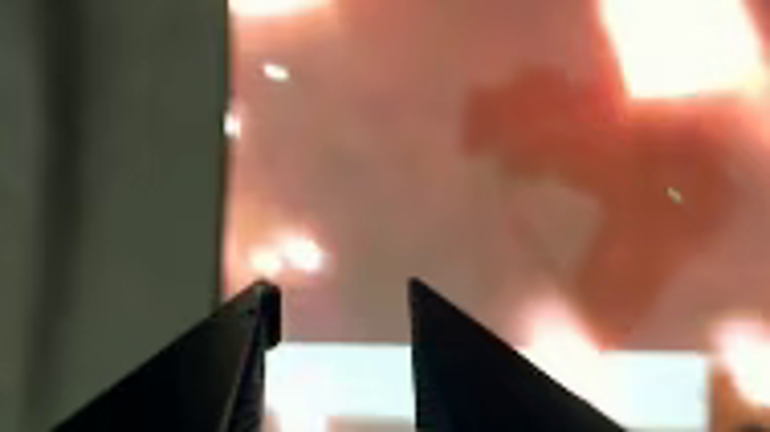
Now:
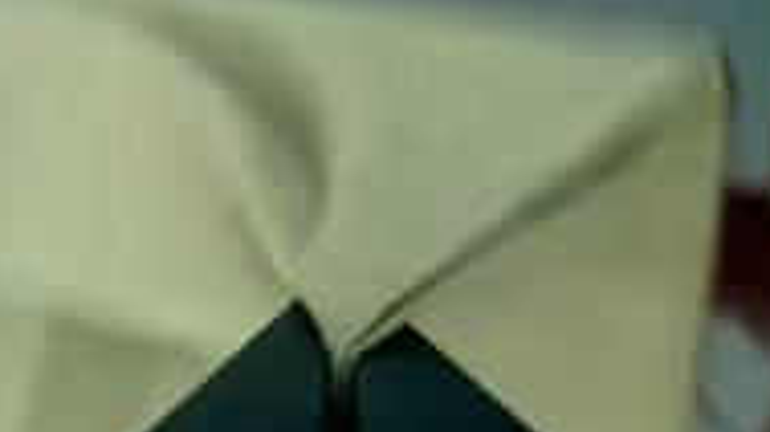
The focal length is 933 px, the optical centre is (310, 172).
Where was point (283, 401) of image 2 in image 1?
on the gripper
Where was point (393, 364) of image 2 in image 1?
on the gripper
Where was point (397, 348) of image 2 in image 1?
on the gripper
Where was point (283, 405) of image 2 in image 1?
on the gripper
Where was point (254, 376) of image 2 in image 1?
on the gripper
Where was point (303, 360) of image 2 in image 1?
on the gripper
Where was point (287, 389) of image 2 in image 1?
on the gripper
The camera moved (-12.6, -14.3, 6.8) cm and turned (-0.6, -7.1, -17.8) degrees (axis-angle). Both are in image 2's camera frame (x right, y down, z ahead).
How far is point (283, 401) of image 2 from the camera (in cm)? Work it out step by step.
Match in image 1: it moves with the camera, so can't triangulate
Estimated depth ≈ 11.7 cm
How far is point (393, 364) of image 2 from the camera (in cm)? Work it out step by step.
Match in image 1: it moves with the camera, so can't triangulate
Estimated depth ≈ 12.8 cm
